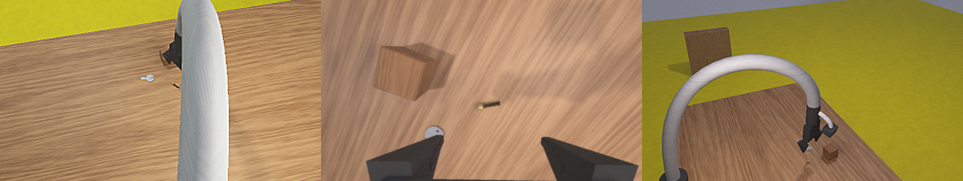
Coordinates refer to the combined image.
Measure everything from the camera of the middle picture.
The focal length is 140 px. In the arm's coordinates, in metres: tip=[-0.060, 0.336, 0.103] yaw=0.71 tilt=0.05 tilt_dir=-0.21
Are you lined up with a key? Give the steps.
Key: pixel (434, 131)
Where the gripper would land: (485, 98)
Error right in the picture ≈ -0.069 m
Error up in the picture ≈ -0.048 m
Picture right, in the arm's axes = (cos(yaw), sin(yaw)) = (cos(0.71), sin(0.71)) = (0.758, 0.652)
Picture up, in the arm's axes = (-sin(yaw), cos(yaw)) = (-0.652, 0.758)
Move = error right · picture right + error up · picture up = -0.069 · (0.758, 0.652) + (-0.048) · (-0.652, 0.758) = (-0.021, -0.081) m
Target = tip + move = (-0.060, 0.336) + (-0.021, -0.081) = (-0.081, 0.255) m
Distance to move = √((-0.021)² + (-0.081)²) = 0.084 m
Lined up (within 0.02 m)? 0.084 ≥ 0.02, so no
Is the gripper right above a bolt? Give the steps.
Bolt: pixel (488, 105)
Where the gripper would land: (485, 98)
Error right in the picture ≈ 0.004 m
Error up in the picture ≈ -0.007 m
Picture right, in the arm's axes = (cos(yaw), sin(yaw)) = (cos(0.71), sin(0.71)) = (0.758, 0.652)
Picture up, in the arm's axes = (-sin(yaw), cos(yaw)) = (-0.652, 0.758)
Move = error right · picture right + error up · picture up = 0.004 · (0.758, 0.652) + (-0.007) · (-0.652, 0.758) = (0.008, -0.003) m
Target = tip + move = (-0.060, 0.336) + (0.008, -0.003) = (-0.052, 0.333) m
Distance to move = √(0.008² + (-0.003)²) = 0.009 m
Lined up (within 0.02 m)? 0.009 < 0.02, so yes
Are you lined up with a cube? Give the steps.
Cube: pixel (403, 72)
Where the gripper would land: (485, 98)
Error right in the picture ≈ -0.080 m
Error up in the picture ≈ 0.040 m
Picture right, in the arm's axes = (cos(yaw), sin(yaw)) = (cos(0.71), sin(0.71)) = (0.758, 0.652)
Picture up, in the arm's axes = (-sin(yaw), cos(yaw)) = (-0.652, 0.758)
Move = error right · picture right + error up · picture up = -0.080 · (0.758, 0.652) + 0.040 · (-0.652, 0.758) = (-0.087, -0.022) m
Target = tip + move = (-0.060, 0.336) + (-0.087, -0.022) = (-0.147, 0.314) m
Distance to move = √((-0.087)² + (-0.022)²) = 0.090 m
Lined up (within 0.02 m)? 0.090 ≥ 0.02, so no
